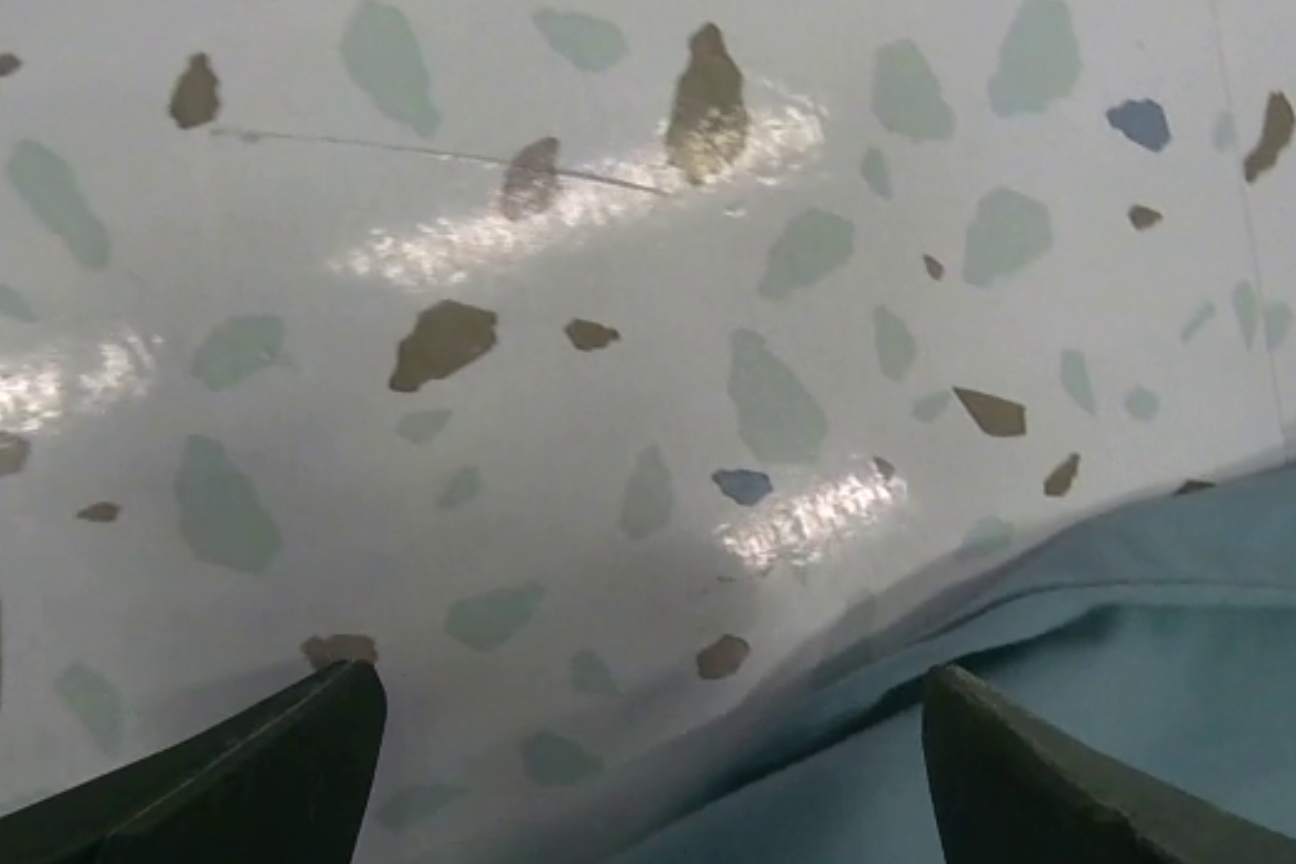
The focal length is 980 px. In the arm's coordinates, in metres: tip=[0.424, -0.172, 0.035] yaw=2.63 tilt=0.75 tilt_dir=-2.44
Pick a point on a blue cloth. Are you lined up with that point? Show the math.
Blue cloth: pixel (1267, 640)
Spot straight below the gripper: (613, 643)
Offset right in the image ≈ 0.139 m
Offset up in the image ≈ -0.009 m
Image right, in the arm's axes = (cos(yaw), sin(yaw)) = (cos(2.63), sin(2.63)) = (-0.872, 0.490)
Image up, in the arm's axes = (-sin(yaw), cos(yaw)) = (-0.490, -0.872)
Move = offset right * image right + offset up * image up = 0.139 * (-0.872, 0.490) + (-0.009) * (-0.490, -0.872) = (-0.117, 0.076) m
Goal = tip + move = (0.424, -0.172) + (-0.117, 0.076) = (0.307, -0.096) m
Distance to move = sqrt((-0.117)^2 + 0.076^2) = 0.140 m
Lined up (within 0.02 m)? 0.140 >= 0.02, so no
